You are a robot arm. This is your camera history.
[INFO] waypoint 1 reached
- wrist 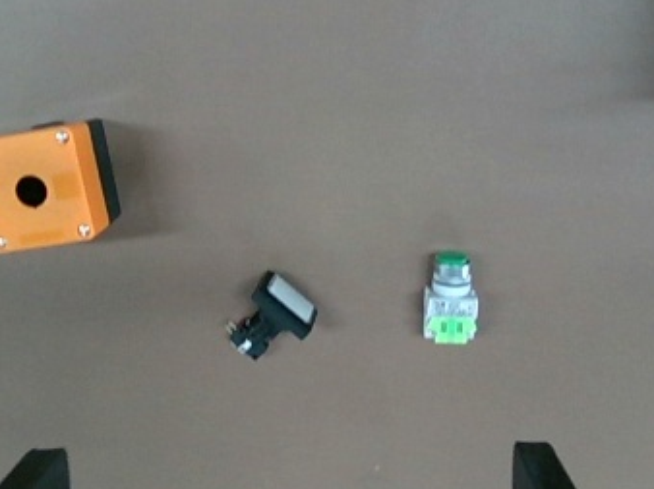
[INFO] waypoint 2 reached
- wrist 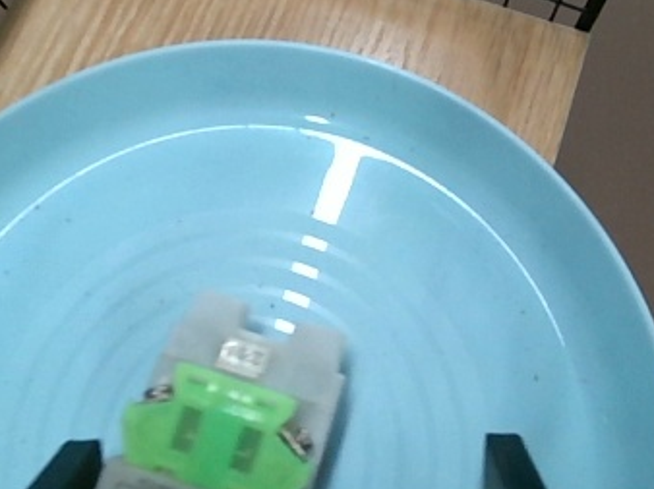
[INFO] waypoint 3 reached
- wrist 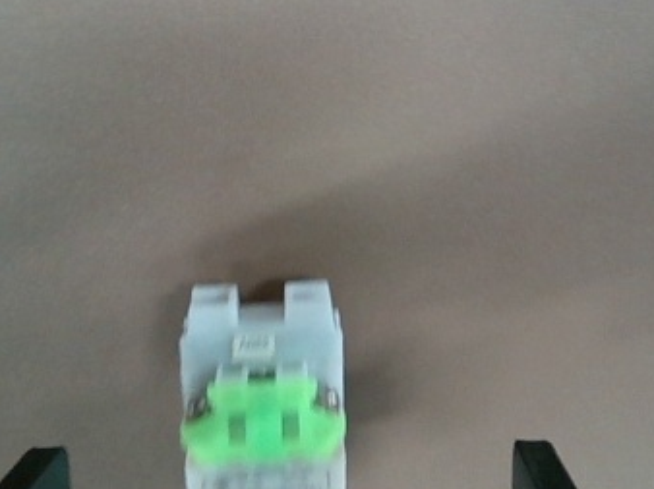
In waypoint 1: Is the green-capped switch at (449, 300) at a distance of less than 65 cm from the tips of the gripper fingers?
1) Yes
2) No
1
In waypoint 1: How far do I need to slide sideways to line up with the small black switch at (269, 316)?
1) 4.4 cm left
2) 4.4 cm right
1
